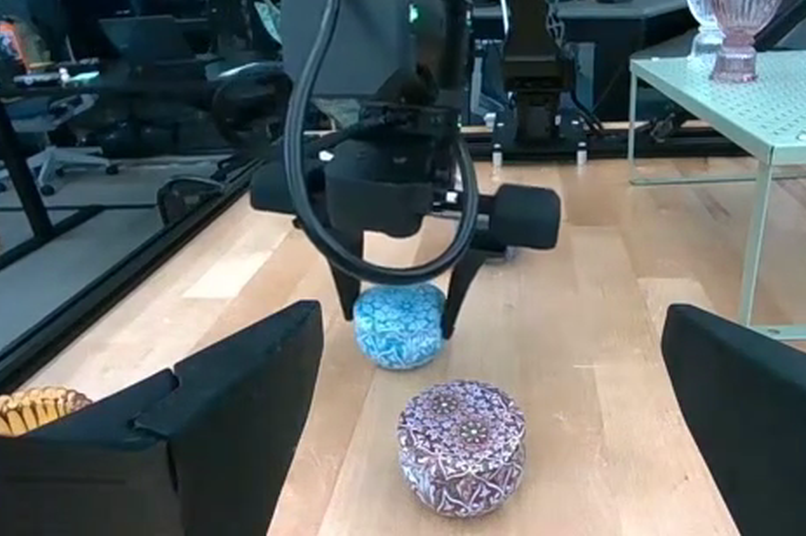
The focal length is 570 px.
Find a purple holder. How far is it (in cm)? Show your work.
Location: (462, 422)
Endpoints: (399, 448), (523, 448)
Apparent size = 523 − 399 = 124 px
Real size ≈ 6.0 cm
Distance from the camera = focal length × real size / apparent size = 570 × 6.0 / 124 = 27.6 cm
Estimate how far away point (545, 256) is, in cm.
50.6
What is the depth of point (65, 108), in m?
3.44
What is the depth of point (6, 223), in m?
2.94
